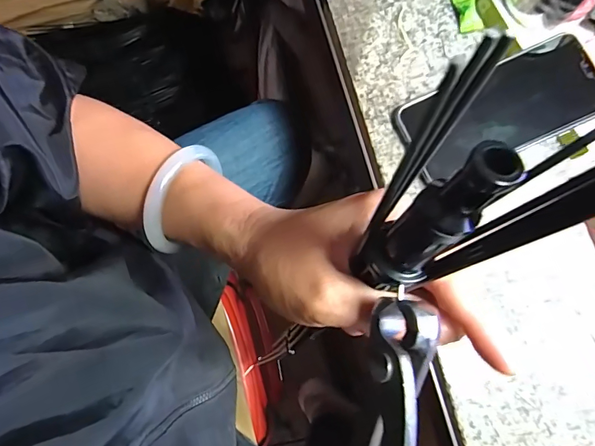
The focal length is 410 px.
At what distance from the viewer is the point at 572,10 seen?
344 millimetres

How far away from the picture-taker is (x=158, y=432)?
29.0 cm

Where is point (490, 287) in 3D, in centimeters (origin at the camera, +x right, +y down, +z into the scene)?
(15.3, 5.2, 33.9)

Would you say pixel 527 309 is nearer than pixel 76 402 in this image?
No

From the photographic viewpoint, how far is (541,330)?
1.103 ft

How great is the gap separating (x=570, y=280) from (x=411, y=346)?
0.908 ft

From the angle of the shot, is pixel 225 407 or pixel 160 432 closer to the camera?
pixel 160 432

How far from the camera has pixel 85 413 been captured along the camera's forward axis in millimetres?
199

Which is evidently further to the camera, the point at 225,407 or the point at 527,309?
the point at 225,407

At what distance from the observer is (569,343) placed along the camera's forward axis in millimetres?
337

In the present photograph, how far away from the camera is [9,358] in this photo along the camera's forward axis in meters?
0.168

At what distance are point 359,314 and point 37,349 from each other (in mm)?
146

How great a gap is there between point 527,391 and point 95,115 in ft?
1.212

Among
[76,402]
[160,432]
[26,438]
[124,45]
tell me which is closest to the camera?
[26,438]

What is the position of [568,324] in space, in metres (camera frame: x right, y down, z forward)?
(0.214, 0.081, 0.340)

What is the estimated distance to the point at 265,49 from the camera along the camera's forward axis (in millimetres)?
784

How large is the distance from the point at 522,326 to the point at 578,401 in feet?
0.227

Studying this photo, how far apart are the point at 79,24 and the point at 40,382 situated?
4.297 ft

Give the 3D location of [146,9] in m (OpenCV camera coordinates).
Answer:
(-0.431, -0.605, 1.159)

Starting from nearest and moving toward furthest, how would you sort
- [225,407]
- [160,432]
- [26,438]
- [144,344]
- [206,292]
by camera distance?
[26,438] < [144,344] < [160,432] < [225,407] < [206,292]

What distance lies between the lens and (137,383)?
236mm

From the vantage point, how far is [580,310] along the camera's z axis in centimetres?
34.4
